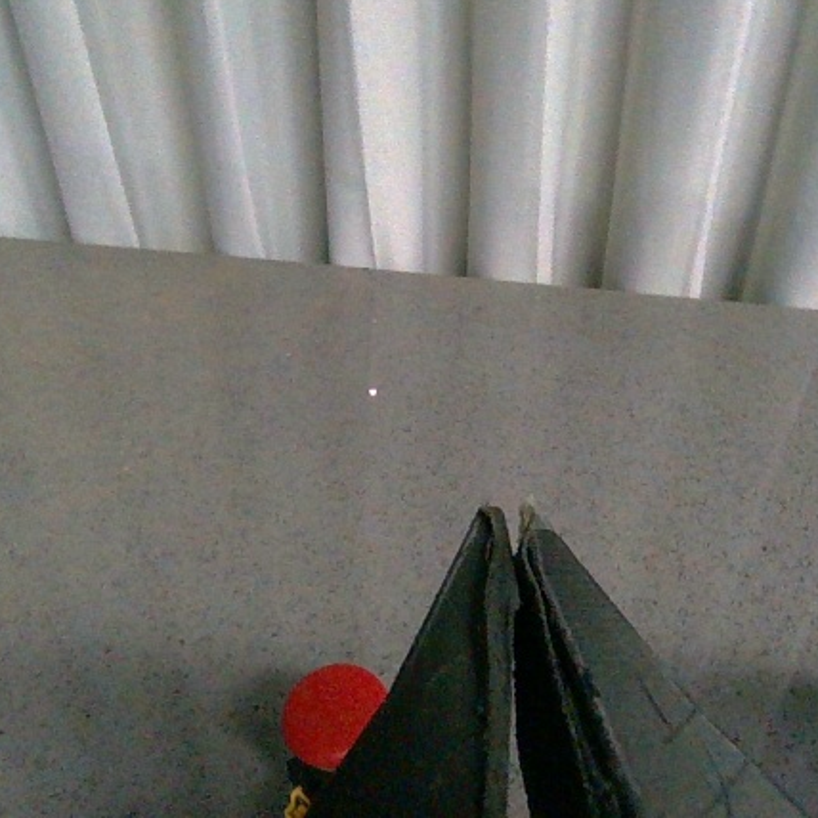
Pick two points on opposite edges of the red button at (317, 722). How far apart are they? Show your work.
True size ≈ 3.7 cm
Endpoints: (295, 756), (358, 665)
Size in pixels = √((358 − 295)² + (756 − 665)²) = 111 px
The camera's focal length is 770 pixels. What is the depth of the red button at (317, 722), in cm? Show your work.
Distance = focal length × true size ÷ size in pixels = 770 × 3.7 ÷ 111 = 25.7 cm
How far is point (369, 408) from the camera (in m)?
0.556
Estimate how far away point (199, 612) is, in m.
0.392
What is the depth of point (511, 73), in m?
0.629
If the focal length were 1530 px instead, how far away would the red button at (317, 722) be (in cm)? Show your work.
Distance = focal length × true size ÷ size in pixels = 1530 × 3.7 ÷ 111 = 51.0 cm
